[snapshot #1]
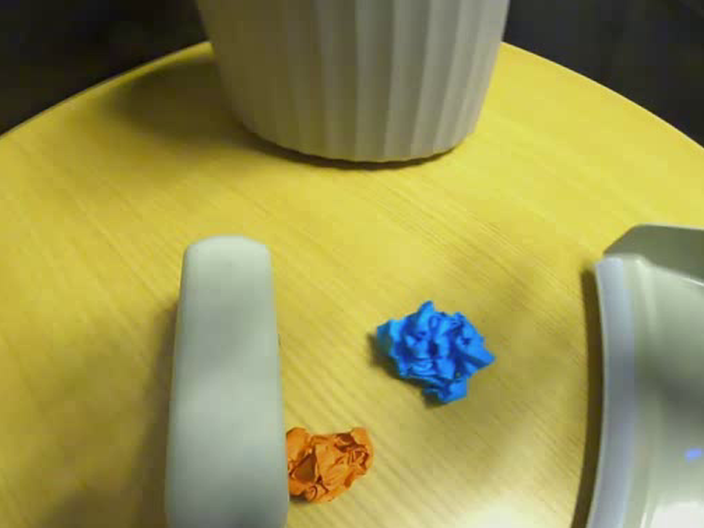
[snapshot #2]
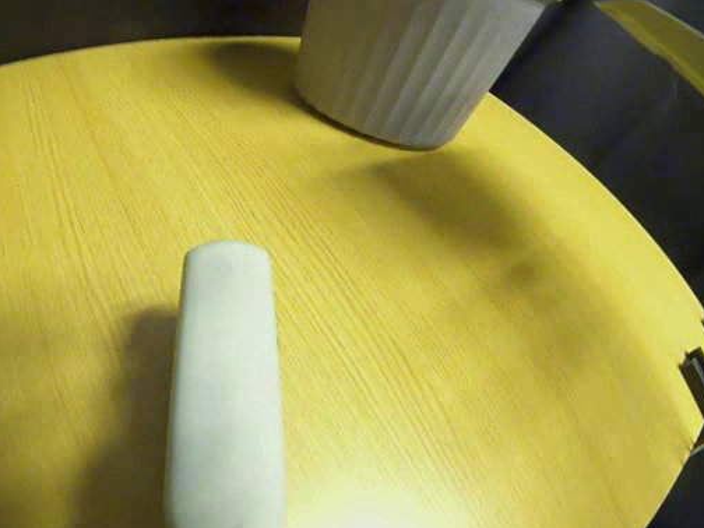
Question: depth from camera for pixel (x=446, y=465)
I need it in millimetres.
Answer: 211mm.

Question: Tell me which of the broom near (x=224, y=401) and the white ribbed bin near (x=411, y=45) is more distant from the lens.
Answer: The white ribbed bin.

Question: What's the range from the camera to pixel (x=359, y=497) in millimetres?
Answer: 182mm.

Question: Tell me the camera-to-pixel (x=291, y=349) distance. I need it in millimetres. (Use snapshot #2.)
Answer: 219mm.

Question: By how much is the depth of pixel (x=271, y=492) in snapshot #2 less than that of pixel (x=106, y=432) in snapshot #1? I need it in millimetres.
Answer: 42mm.

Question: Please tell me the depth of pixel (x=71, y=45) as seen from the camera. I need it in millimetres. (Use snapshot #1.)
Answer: 278mm.

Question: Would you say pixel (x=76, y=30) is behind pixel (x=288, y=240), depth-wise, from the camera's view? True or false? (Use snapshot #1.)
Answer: True.

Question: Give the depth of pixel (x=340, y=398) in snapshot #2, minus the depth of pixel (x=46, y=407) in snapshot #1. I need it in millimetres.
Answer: 69mm.

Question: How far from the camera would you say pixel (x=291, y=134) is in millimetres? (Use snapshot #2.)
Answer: 344mm.

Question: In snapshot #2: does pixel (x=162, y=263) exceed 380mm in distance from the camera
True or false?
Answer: False.

